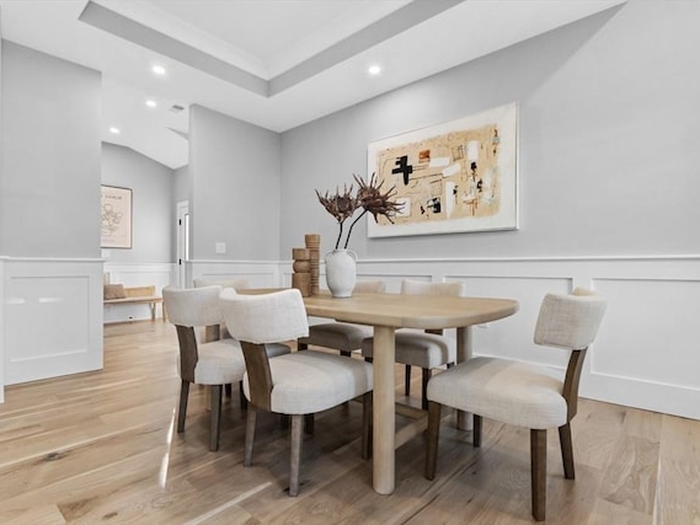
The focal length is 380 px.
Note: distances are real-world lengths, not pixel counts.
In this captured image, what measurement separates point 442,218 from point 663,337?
1.68m

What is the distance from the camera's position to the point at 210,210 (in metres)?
4.11

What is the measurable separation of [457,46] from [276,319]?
2.65 m

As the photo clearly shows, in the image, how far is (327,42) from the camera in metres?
3.17

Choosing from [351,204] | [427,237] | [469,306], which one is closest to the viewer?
[469,306]

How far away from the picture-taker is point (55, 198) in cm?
303

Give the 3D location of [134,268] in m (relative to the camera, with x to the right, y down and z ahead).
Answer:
(-3.66, 0.10, 6.40)

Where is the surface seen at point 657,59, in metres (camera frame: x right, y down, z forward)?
(1.87, -1.24, 2.28)

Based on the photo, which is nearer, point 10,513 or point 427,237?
point 10,513

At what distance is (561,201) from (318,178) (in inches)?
100

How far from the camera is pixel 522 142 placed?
2802mm

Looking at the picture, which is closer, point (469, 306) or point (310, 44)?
point (469, 306)

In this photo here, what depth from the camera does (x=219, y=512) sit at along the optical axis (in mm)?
1327

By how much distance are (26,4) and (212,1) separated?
1.16 metres

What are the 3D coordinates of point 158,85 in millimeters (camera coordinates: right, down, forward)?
(-1799, -1662, 3530)

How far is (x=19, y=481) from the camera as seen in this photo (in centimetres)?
153

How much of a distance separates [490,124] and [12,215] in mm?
3700

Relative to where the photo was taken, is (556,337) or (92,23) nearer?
(556,337)

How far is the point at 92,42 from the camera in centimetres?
284

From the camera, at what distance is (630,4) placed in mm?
2362

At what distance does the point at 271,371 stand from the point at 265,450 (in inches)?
21.7

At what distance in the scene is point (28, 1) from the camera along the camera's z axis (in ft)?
8.00

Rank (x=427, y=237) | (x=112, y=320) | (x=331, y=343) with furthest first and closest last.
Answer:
(x=112, y=320) → (x=427, y=237) → (x=331, y=343)
